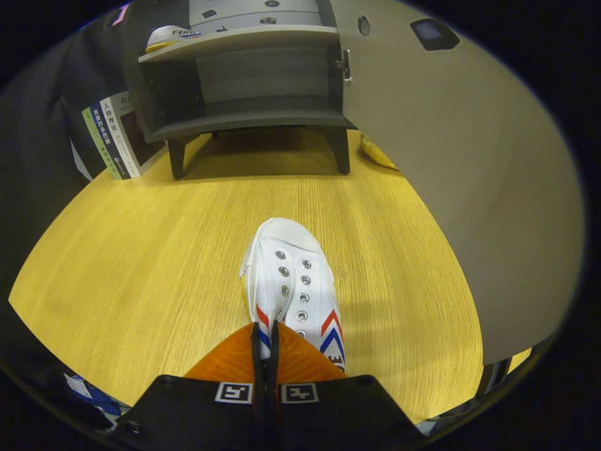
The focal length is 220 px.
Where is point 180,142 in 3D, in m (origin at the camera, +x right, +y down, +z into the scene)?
(-0.200, -0.172, 0.311)

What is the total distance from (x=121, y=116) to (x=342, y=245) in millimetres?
478

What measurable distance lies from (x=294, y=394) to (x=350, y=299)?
0.15m

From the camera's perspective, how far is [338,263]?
0.22m

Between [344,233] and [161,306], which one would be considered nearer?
[161,306]

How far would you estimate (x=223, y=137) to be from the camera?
465 mm

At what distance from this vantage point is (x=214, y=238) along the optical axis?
0.799 ft

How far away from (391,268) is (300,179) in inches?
7.87

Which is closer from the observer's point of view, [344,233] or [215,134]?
[344,233]

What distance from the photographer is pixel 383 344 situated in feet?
0.52

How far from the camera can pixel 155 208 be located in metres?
0.28

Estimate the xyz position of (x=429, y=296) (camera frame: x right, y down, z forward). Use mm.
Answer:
(141, 81, 191)

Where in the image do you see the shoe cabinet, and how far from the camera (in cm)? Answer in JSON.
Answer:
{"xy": [244, 78], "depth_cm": 40.2}

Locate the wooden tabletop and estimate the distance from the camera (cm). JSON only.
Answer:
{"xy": [150, 257], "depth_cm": 22.2}

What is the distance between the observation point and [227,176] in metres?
0.34

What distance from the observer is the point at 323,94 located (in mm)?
450

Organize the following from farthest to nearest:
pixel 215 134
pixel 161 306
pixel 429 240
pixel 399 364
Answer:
pixel 215 134
pixel 429 240
pixel 161 306
pixel 399 364

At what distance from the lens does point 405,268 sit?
0.713 ft

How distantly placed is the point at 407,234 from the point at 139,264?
34.1 cm
